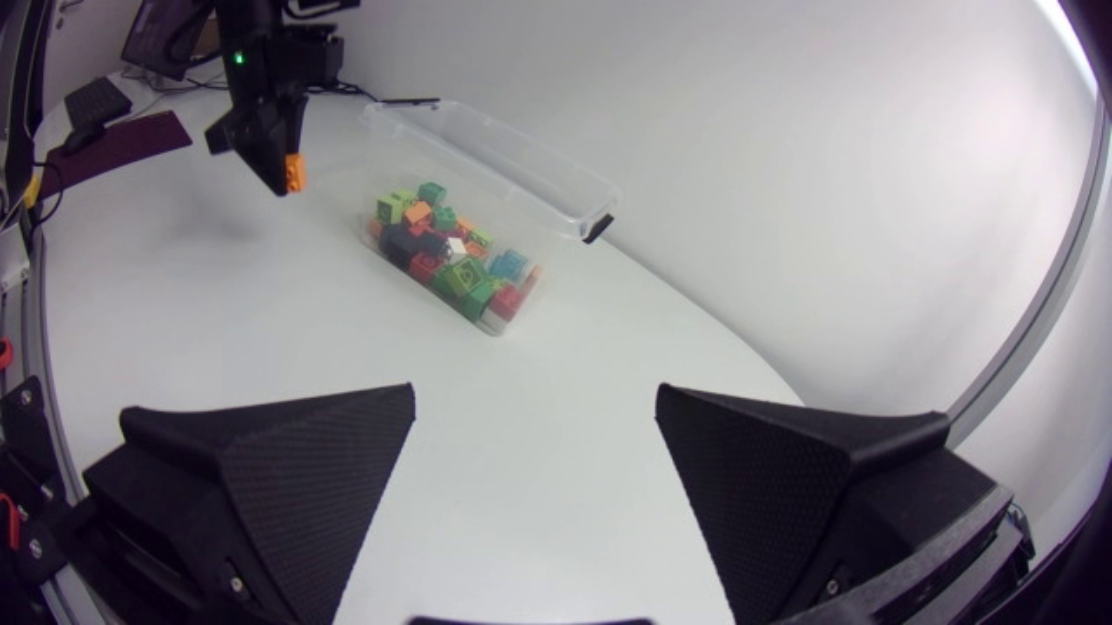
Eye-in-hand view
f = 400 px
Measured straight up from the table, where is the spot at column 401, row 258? 2.0 cm
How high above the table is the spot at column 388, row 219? 5.9 cm
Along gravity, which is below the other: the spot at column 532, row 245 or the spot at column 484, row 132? the spot at column 532, row 245
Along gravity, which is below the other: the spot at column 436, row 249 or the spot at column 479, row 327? the spot at column 479, row 327
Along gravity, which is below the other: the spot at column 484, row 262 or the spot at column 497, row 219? the spot at column 484, row 262
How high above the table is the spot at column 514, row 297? 6.9 cm
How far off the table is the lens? 30.4 cm
